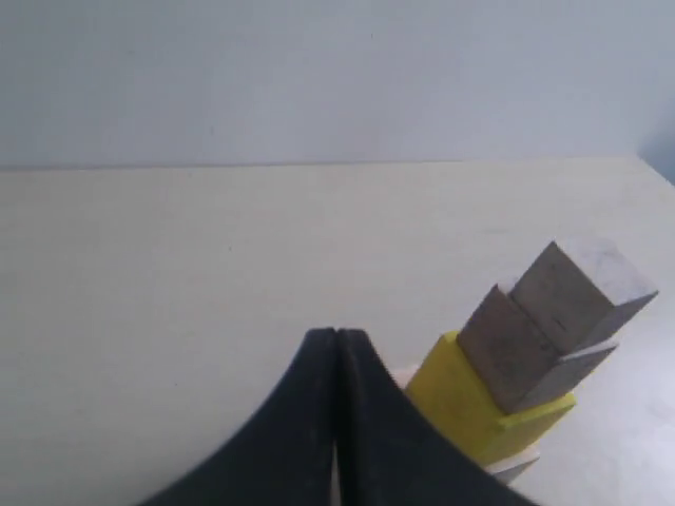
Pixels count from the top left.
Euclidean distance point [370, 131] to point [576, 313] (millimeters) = 455
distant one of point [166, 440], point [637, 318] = point [637, 318]
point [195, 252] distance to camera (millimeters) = 498
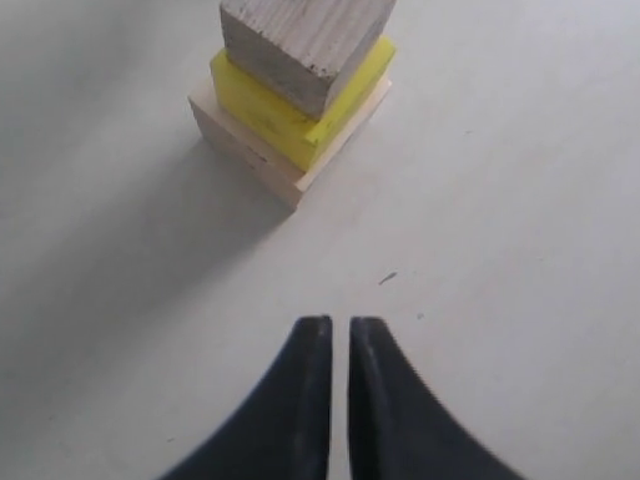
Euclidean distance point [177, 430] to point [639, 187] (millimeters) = 346
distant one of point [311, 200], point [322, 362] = point [311, 200]
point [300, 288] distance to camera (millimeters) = 397
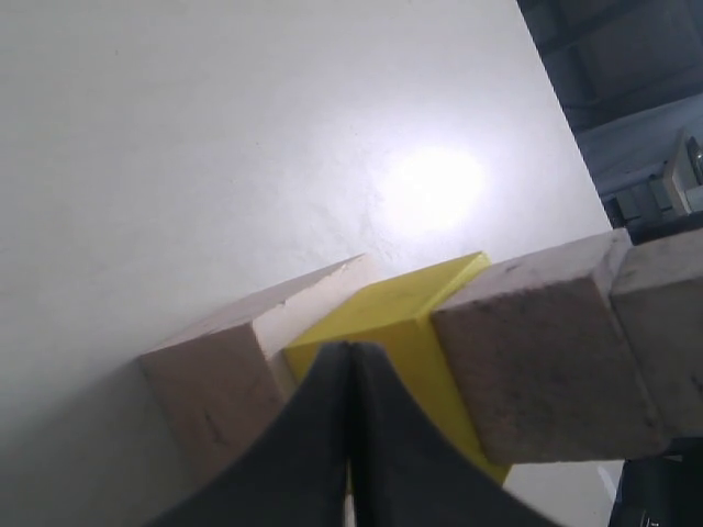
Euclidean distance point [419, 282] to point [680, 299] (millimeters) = 89
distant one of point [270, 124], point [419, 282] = point [270, 124]
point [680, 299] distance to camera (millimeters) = 129
